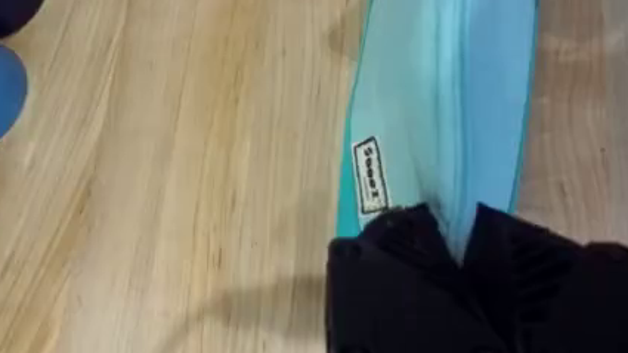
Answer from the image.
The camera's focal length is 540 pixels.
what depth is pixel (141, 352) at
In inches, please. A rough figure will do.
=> 11 inches
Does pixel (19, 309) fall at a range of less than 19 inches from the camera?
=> yes
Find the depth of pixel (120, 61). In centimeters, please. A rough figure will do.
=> 33 centimeters
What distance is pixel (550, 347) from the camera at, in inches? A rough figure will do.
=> 4 inches
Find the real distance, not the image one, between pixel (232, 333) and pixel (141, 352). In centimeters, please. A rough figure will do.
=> 5 centimeters
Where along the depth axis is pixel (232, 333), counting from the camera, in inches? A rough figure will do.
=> 11 inches
